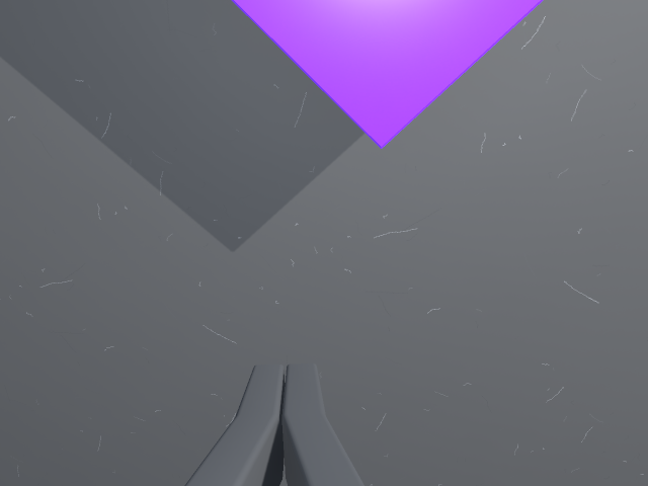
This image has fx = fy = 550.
Straight-line distance, gripper fingertips to point (68, 431)? Give it in m. Number only.
0.305
What planar nudge makes the fingers point straight at point (525, 151)? Give it in m.
0.100 to the right / 0.035 up
What two moves in the plane normal to the approach direction would put the TCP in line with point (568, 111)? Give it in m.
0.114 to the right / 0.053 up
